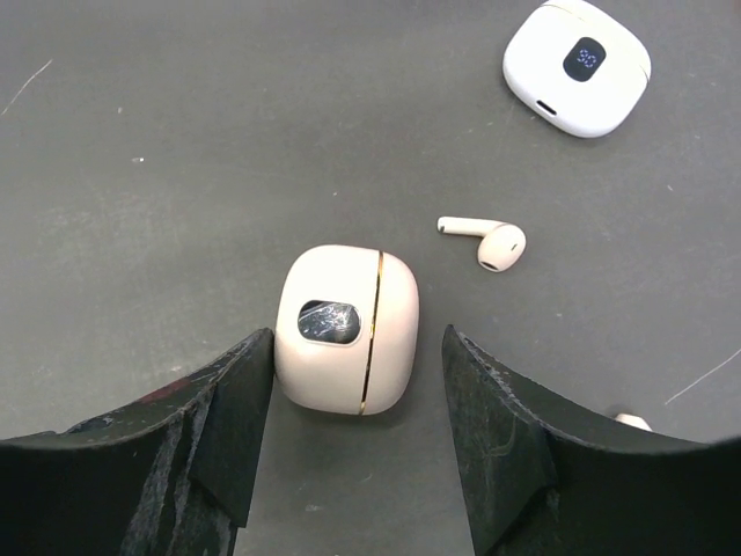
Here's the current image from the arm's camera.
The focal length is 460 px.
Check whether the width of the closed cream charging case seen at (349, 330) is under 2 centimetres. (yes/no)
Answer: no
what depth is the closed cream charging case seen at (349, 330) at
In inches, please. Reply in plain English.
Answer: The closed cream charging case seen at (349, 330) lies at roughly 5.3 inches from the camera.
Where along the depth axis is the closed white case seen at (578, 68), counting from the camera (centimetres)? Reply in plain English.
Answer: The closed white case seen at (578, 68) appears at a camera distance of 16.4 centimetres.
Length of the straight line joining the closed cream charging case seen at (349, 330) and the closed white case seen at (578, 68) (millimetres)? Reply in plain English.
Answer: distance from the closed cream charging case seen at (349, 330) to the closed white case seen at (578, 68) is roughly 127 millimetres
